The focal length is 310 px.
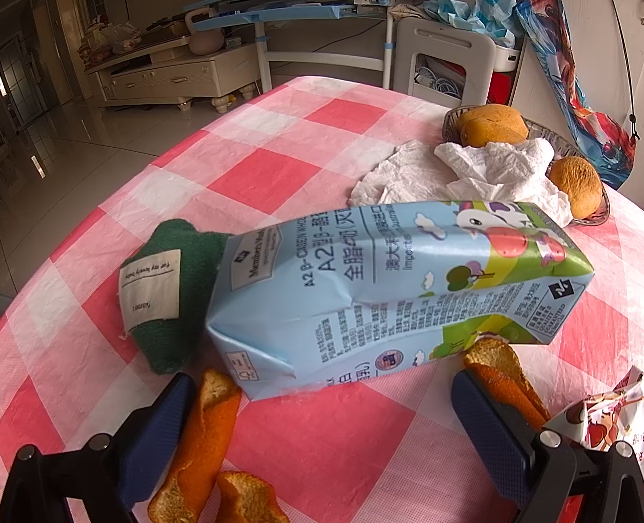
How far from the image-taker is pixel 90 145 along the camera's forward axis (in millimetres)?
1247

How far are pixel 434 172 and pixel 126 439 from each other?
18.8cm

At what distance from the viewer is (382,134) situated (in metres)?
0.203

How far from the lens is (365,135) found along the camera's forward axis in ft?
0.662

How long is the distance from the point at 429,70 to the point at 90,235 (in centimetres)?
138.4

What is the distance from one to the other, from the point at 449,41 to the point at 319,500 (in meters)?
1.396

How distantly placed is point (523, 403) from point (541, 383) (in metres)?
0.025

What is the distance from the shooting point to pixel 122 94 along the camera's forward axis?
138.3 cm

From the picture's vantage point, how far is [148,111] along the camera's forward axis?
4.590 feet

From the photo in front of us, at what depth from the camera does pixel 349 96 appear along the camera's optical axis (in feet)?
0.812

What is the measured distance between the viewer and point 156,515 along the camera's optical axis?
0.176ft

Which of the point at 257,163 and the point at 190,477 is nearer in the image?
the point at 190,477

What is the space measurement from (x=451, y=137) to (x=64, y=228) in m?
1.194

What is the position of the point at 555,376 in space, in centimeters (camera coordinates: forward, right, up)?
(9.4, 9.6, -4.4)

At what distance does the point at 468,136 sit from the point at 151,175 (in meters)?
0.209

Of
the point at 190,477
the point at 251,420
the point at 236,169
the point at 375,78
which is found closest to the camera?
the point at 190,477

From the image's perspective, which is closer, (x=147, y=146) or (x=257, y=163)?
(x=257, y=163)

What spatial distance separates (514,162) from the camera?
0.132 metres

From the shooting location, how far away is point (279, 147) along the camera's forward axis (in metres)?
0.194

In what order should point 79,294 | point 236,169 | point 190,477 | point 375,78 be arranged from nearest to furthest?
1. point 190,477
2. point 79,294
3. point 236,169
4. point 375,78

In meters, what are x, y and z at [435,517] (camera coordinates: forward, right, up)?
(0.067, 0.036, -0.078)

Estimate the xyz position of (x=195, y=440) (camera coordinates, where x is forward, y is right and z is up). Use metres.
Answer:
(0.072, -0.037, -0.050)

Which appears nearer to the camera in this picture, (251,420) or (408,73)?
(251,420)
